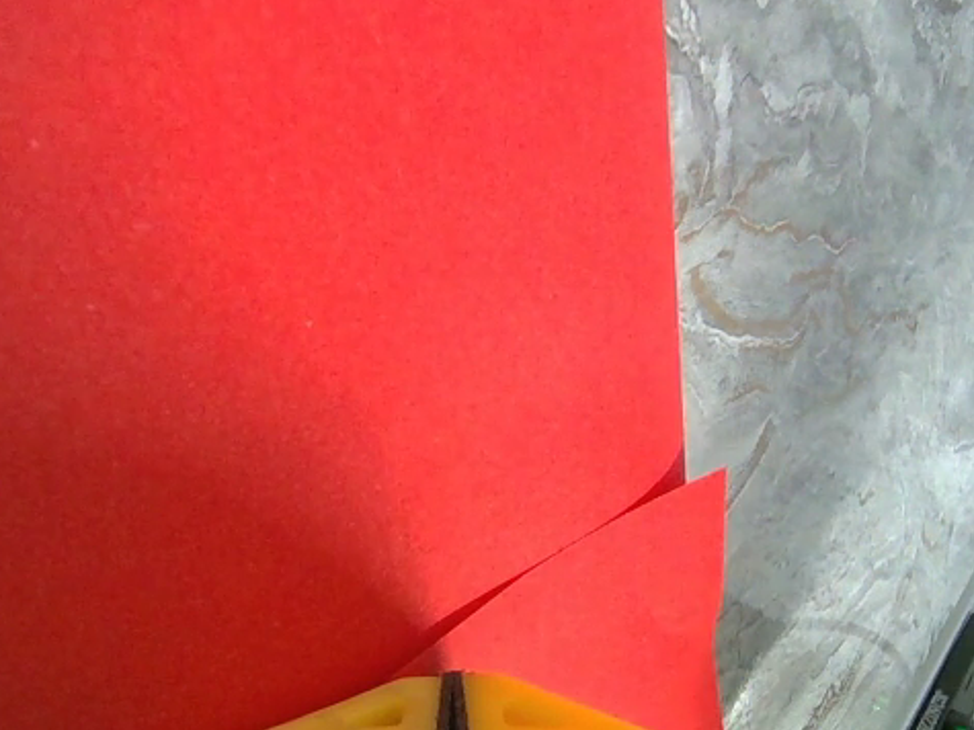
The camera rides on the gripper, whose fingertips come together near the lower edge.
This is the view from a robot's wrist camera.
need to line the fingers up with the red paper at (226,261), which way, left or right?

The red paper at (226,261)? left.

